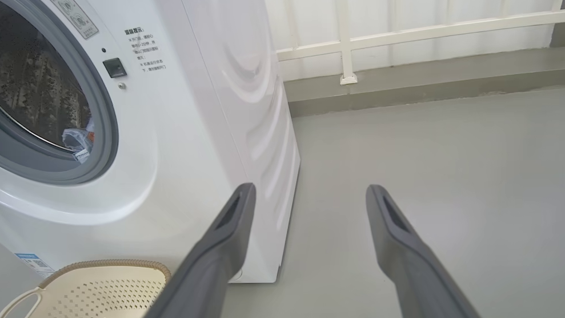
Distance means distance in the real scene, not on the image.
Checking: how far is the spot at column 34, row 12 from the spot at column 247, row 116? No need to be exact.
9 inches.
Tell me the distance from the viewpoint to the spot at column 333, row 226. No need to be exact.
21 inches.
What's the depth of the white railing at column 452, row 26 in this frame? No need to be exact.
28 inches.
